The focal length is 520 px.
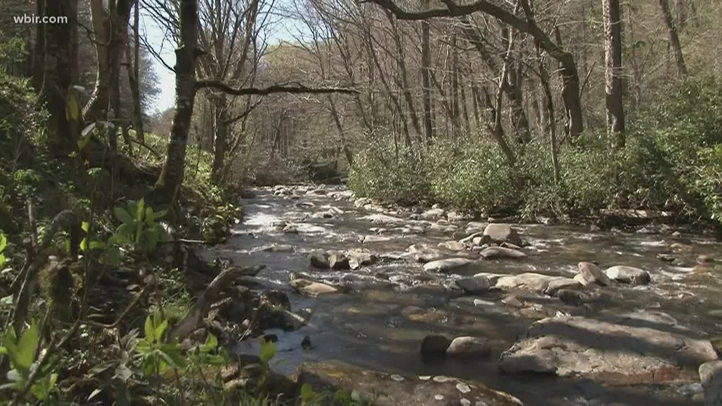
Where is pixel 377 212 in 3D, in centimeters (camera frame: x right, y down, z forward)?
(56, 33, 1739)

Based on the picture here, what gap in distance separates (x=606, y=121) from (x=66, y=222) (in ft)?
46.2

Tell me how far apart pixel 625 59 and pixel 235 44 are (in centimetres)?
1652

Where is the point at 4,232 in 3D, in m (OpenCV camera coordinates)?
(-3.04, 0.25, 4.43)

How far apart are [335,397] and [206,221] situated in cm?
827

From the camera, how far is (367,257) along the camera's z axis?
9055mm

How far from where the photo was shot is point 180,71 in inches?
268

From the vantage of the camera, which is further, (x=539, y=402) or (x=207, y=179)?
(x=207, y=179)

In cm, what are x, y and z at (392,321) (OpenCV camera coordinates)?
(36, 135, 591)

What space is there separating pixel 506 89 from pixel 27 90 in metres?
12.7

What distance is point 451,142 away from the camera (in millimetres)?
17828

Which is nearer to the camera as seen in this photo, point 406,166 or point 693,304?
point 693,304

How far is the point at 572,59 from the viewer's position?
13.6 meters

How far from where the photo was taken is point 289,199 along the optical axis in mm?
23078

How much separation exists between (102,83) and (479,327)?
7.22m

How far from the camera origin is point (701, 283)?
711 centimetres

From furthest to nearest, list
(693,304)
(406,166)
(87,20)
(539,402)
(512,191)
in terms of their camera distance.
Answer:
1. (87,20)
2. (406,166)
3. (512,191)
4. (693,304)
5. (539,402)

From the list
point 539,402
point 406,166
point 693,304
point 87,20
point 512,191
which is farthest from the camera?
point 87,20

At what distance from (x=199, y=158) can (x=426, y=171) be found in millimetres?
7565

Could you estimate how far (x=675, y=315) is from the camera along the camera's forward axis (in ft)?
19.2

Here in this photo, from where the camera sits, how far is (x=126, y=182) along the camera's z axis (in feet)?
26.0

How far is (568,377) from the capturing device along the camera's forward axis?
171 inches

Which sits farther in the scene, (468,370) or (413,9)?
(413,9)
